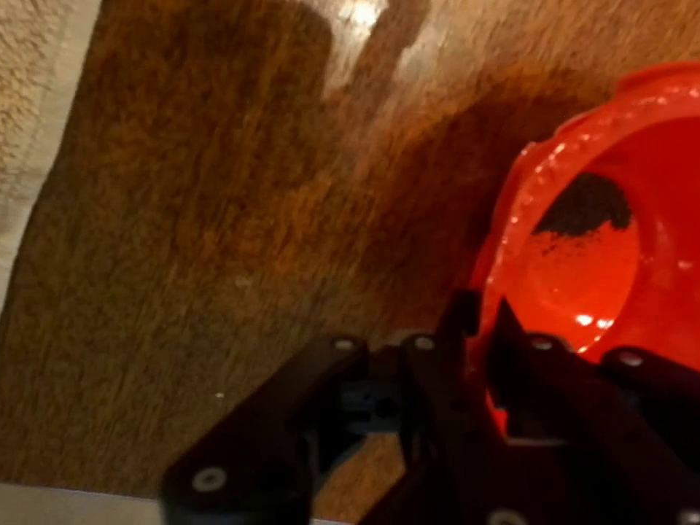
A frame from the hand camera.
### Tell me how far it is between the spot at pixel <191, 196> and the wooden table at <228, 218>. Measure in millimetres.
13 millimetres or so.

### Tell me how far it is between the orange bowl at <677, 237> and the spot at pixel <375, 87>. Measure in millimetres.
123 millimetres or so.

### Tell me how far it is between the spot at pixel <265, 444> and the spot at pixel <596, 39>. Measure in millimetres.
167 millimetres or so.

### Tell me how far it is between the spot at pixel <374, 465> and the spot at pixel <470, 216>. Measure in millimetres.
102 millimetres or so.

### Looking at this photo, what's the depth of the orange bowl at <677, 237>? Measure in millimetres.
Somewhere near 191 millimetres.

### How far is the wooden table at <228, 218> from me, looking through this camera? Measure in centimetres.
17.1 centimetres or so.

